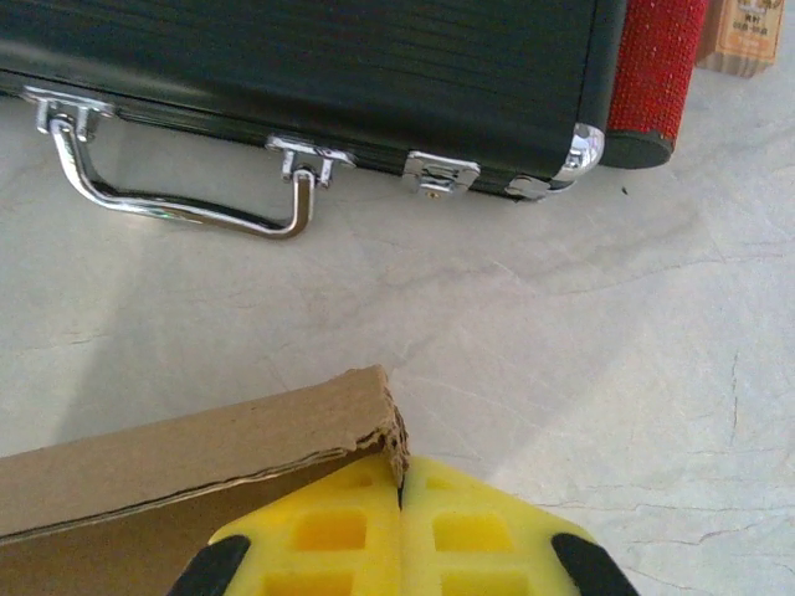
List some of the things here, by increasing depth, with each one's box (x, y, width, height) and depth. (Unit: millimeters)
1. black briefcase: [0, 0, 625, 238]; 160 mm
2. red cylinder: [601, 0, 107, 169]; 193 mm

